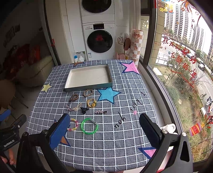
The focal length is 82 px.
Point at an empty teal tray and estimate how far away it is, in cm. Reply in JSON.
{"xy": [87, 88], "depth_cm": 46.8}
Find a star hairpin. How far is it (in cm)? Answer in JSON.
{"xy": [100, 112], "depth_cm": 37.4}
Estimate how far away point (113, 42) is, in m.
1.389
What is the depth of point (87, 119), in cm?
35.5
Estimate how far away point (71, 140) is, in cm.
29.1
